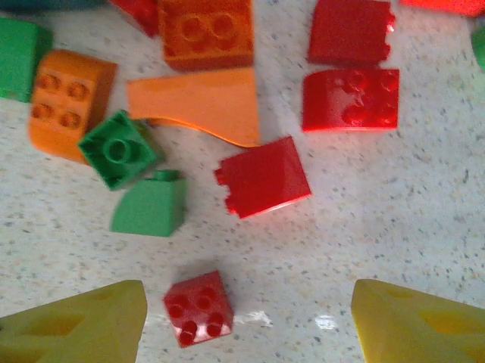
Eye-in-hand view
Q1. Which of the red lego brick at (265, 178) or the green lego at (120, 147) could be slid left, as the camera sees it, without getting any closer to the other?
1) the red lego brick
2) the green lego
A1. 2

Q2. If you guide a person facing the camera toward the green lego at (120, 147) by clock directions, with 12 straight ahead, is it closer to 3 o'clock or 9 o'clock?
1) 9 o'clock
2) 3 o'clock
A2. 2

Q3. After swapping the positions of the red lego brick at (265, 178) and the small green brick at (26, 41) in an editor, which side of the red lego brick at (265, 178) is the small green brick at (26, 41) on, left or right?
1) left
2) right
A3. 2

